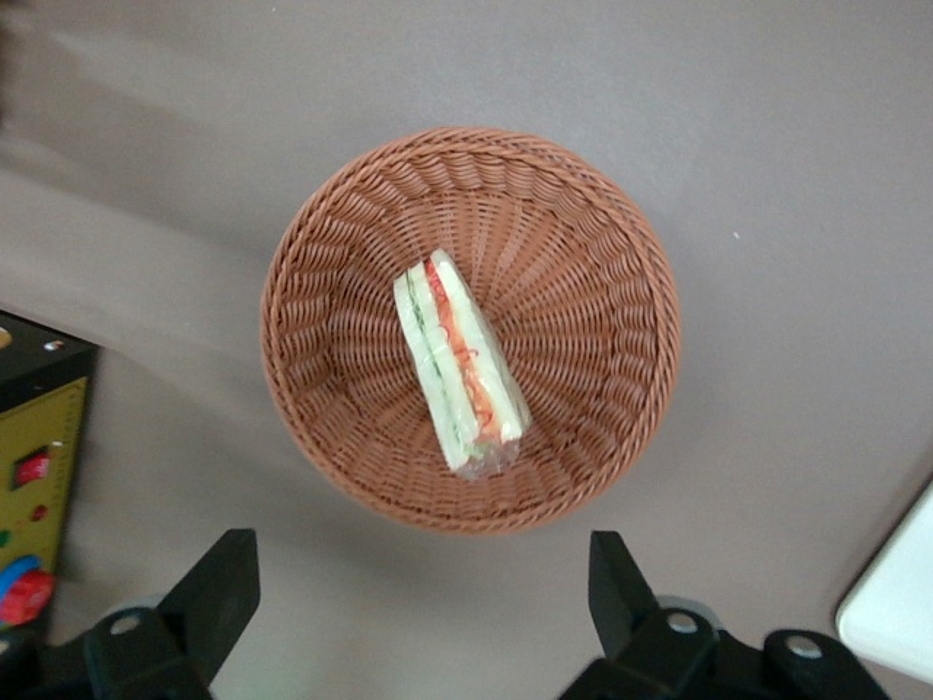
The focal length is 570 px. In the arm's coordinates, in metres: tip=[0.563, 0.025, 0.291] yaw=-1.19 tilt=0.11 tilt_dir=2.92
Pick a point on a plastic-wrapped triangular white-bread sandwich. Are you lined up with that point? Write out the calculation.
Plastic-wrapped triangular white-bread sandwich: at (477, 407)
Going straight down, the gripper lands at: (468, 361)
Error right in the image ≈ 0.006 m
Error up in the image ≈ -0.024 m
Image right, in the arm's axes = (cos(yaw), sin(yaw)) = (cos(-1.19), sin(-1.19)) = (0.372, -0.928)
Image up, in the arm's axes = (-sin(yaw), cos(yaw)) = (0.928, 0.372)
Move = error right × image right + error up × image up = 0.006 × (0.372, -0.928) + (-0.024) × (0.928, 0.372) = (-0.020, -0.014) m
New position = tip + move = (0.563, 0.025) + (-0.020, -0.014) = (0.543, 0.011) m
Distance to move = √((-0.020)² + (-0.014)²) = 0.024 m
Lined up (within 0.02 m)? 0.024 ≥ 0.02, so no
